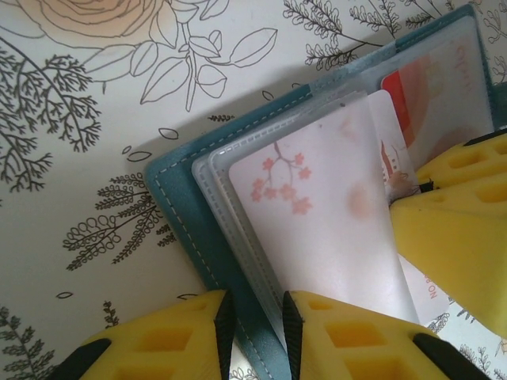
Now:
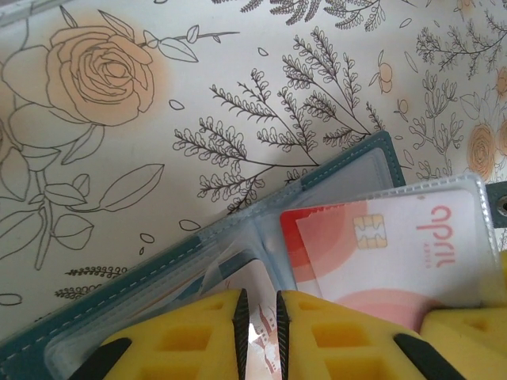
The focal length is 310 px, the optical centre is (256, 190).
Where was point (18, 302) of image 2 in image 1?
[176, 138]
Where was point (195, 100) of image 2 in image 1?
out of view
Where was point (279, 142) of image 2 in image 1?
[368, 21]
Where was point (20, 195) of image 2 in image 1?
[172, 43]
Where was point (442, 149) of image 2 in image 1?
out of view
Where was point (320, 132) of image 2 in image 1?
[403, 16]
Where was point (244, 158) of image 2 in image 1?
[340, 33]
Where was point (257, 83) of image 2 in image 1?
out of view
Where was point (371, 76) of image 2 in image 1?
out of view
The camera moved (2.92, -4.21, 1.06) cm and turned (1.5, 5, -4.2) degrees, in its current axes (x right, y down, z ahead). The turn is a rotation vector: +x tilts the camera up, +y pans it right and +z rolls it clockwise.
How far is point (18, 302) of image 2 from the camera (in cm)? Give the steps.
In image 1: (176, 138)
Lens distortion: small
With the camera's turn undone = (176, 138) rotated by (-1.5, -5, 4.2) degrees = (151, 138)
Shift in y = 138 − 302 = -164 px
Pixels from centre = 138 − 190 = -52 px
Depth = (focal length × move down − pixels from centre × move ahead) ÷ shift = (310 × (-4.21) − (-52) × 1.06) ÷ (-164) = (-1305.1 − (-55.12)) ÷ (-164) = -1249.98 ÷ (-164) = 7.6 cm
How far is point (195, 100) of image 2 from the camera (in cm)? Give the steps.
In image 1: out of view, so can't triangulate
Depth ≈ 9.6 cm
